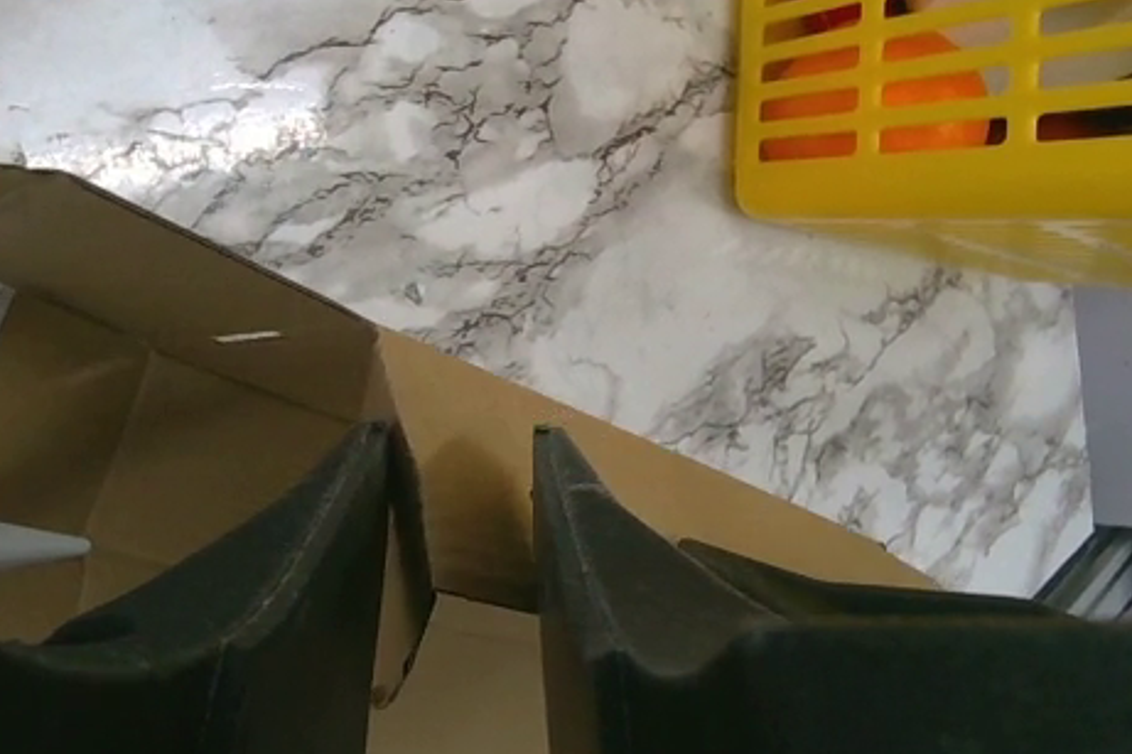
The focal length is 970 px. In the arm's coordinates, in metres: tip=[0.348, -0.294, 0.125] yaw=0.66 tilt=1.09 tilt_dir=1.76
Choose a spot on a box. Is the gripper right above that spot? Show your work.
Box: pixel (163, 384)
Spot straight below the gripper: (408, 444)
Gap right in the image ≈ -0.005 m
Gap up in the image ≈ 0.009 m
Image right, in the arm's axes = (cos(yaw), sin(yaw)) = (cos(0.66), sin(0.66)) = (0.790, 0.613)
Image up, in the arm's axes = (-sin(yaw), cos(yaw)) = (-0.613, 0.790)
Move = gap right * image right + gap up * image up = -0.005 * (0.790, 0.613) + 0.009 * (-0.613, 0.790) = (-0.009, 0.004) m
Target = tip + move = (0.348, -0.294) + (-0.009, 0.004) = (0.339, -0.290) m
Length of the move = sqrt((-0.009)^2 + 0.004^2) = 0.010 m
Lined up (within 0.02 m)? 0.010 < 0.02, so yes
